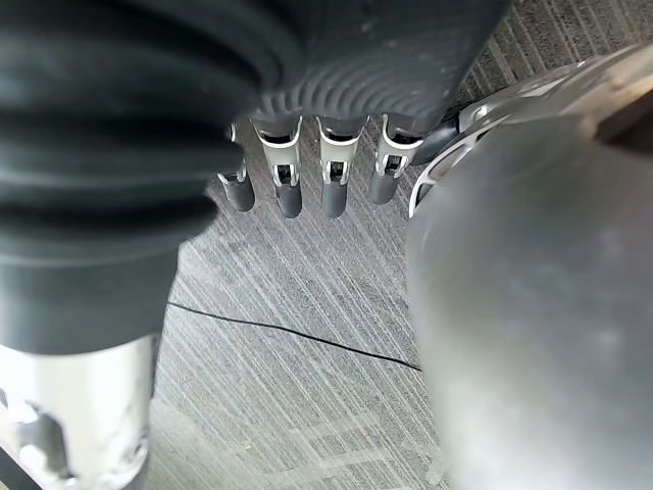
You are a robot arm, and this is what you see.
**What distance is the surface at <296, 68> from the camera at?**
6.3 cm

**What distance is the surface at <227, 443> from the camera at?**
113.8 cm

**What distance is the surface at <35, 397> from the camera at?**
6.6 cm

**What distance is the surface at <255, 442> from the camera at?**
108.3 cm

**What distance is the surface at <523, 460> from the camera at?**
8.4 cm

